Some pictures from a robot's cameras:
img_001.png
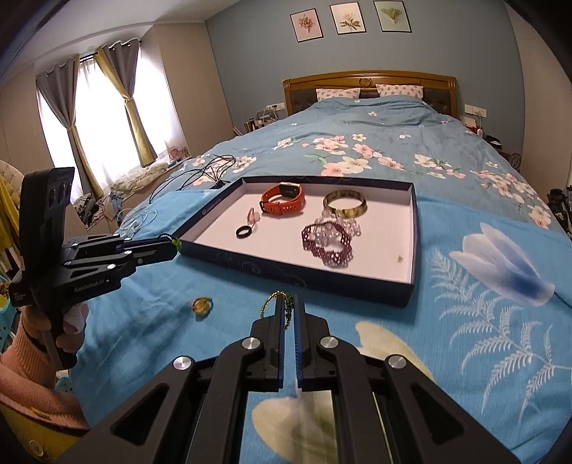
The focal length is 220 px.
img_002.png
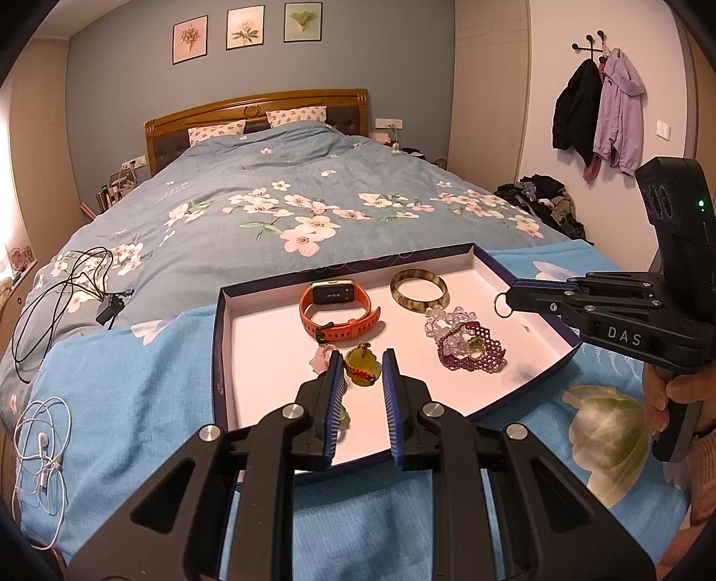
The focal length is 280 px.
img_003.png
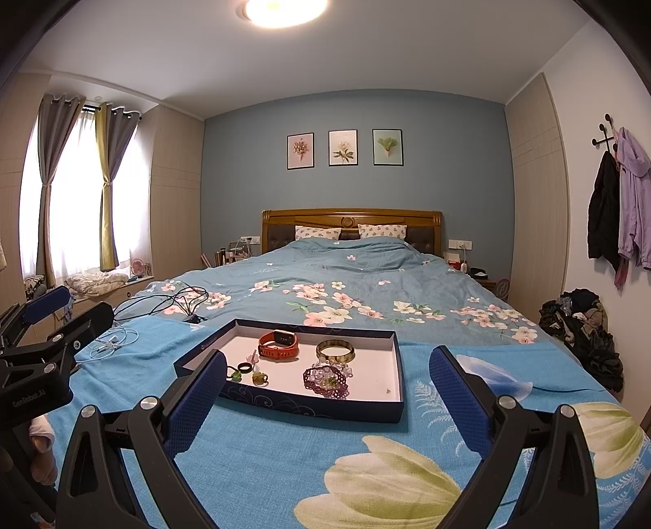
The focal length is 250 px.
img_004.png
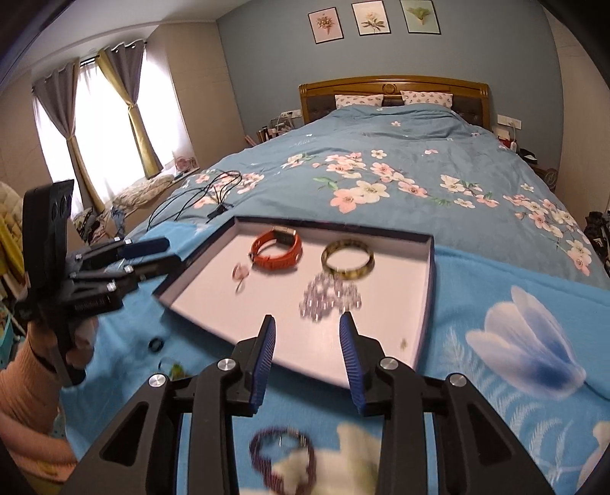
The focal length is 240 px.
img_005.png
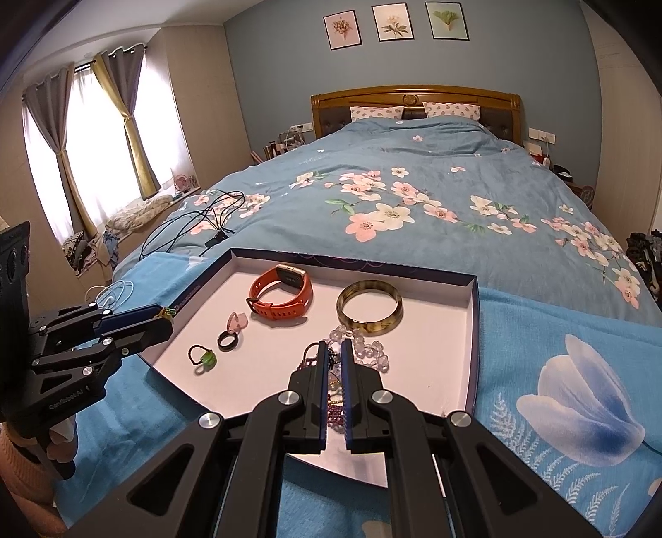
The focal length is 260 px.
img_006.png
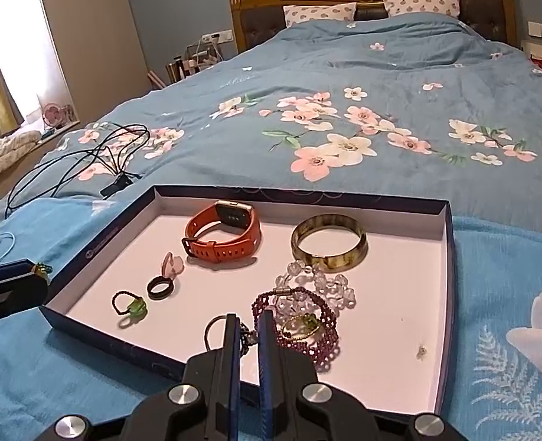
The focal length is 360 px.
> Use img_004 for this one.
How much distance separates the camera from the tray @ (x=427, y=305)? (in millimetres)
Around 180 mm.
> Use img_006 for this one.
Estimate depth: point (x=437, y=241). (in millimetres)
Around 277 mm.
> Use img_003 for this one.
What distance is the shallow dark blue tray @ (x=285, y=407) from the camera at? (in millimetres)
Around 256 mm.
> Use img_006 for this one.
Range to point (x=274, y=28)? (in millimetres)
Around 2068 mm.
